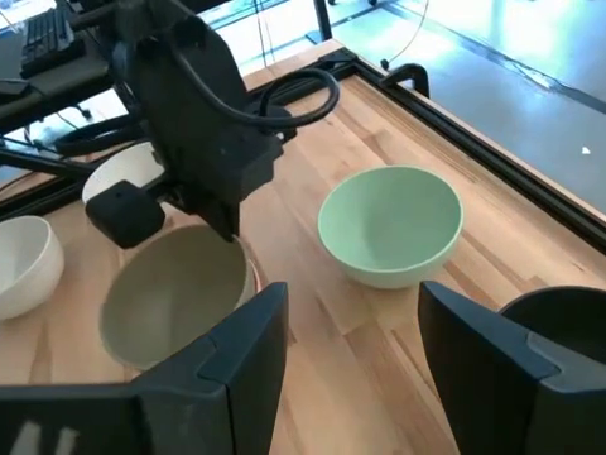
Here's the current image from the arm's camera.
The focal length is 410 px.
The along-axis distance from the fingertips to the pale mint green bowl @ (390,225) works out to 0.374 m.
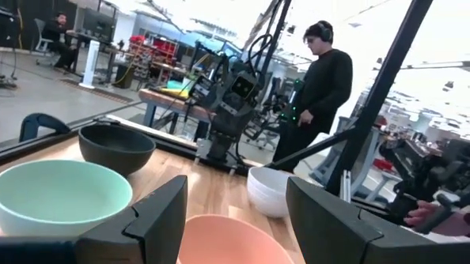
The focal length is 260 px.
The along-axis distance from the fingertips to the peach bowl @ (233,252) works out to 0.183 m.
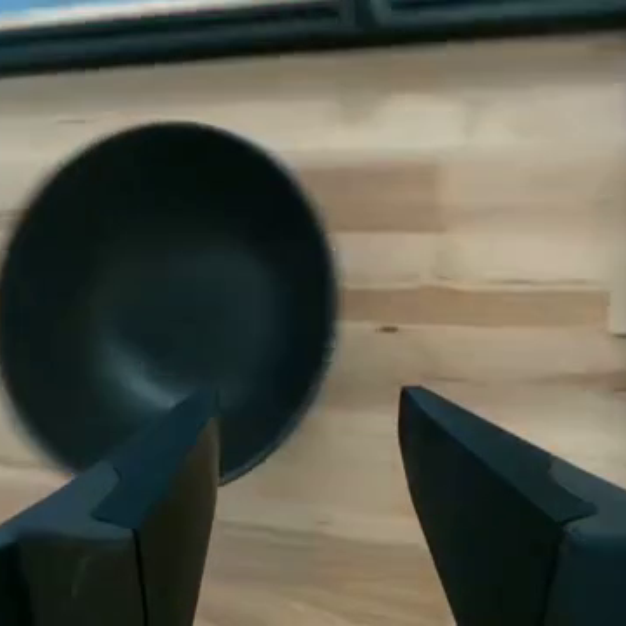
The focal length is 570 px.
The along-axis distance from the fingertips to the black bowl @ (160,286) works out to 0.181 m.
